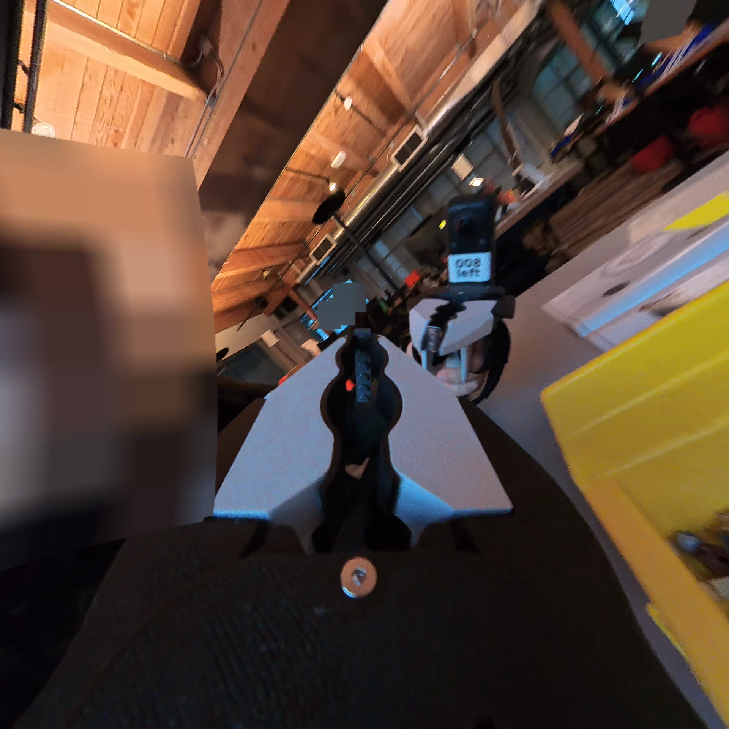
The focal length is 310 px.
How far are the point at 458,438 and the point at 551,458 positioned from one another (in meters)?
0.229

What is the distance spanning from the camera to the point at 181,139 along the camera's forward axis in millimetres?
2902

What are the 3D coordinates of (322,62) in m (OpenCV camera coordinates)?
(-0.319, -2.296, 2.328)

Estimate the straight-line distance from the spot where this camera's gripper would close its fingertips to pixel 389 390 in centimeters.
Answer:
5.8

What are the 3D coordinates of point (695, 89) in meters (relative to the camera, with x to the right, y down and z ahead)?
(2.489, -2.069, 2.298)

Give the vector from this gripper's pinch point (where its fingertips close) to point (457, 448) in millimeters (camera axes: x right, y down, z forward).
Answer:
(25, 35, -75)

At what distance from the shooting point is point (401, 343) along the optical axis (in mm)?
3752

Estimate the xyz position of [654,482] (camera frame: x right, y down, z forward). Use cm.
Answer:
(14.2, 5.8, 15.0)

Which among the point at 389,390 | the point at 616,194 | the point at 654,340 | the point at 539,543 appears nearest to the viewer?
the point at 539,543

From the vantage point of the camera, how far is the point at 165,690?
0.039 metres

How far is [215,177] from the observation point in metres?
2.991

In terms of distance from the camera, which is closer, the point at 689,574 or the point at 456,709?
the point at 456,709

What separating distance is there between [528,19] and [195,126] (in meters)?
5.433

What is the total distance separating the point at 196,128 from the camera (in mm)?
2820

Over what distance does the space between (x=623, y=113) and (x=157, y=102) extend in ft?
14.041

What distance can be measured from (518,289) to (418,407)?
6.304 feet

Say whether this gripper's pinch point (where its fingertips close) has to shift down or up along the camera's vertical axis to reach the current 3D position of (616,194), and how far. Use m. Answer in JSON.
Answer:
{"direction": "up", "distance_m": 1.957}

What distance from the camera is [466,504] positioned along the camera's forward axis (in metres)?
0.065

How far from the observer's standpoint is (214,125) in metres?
2.760

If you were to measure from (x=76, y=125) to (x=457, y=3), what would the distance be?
5.144m

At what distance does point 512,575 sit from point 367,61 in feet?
18.995

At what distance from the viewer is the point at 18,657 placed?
0.223 m

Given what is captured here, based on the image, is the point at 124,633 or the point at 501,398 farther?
the point at 501,398

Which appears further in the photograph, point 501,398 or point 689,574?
point 501,398

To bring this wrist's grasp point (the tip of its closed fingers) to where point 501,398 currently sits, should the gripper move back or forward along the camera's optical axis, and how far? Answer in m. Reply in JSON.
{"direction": "forward", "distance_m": 0.236}

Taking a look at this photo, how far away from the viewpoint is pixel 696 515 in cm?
14.8

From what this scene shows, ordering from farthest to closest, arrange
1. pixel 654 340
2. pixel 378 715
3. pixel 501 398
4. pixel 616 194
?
1. pixel 616 194
2. pixel 501 398
3. pixel 654 340
4. pixel 378 715
